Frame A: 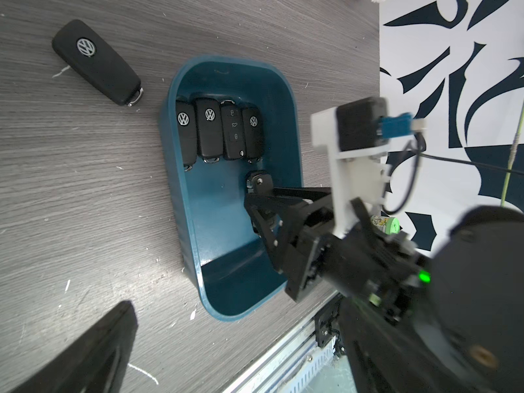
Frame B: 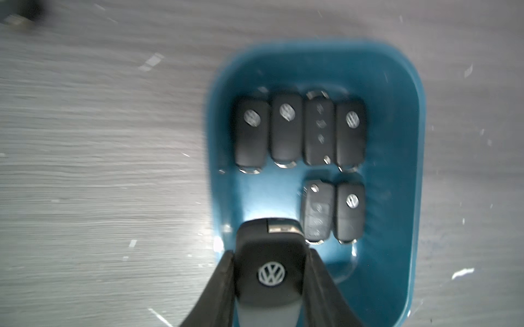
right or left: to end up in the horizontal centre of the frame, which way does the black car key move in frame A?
right

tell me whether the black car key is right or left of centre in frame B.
right

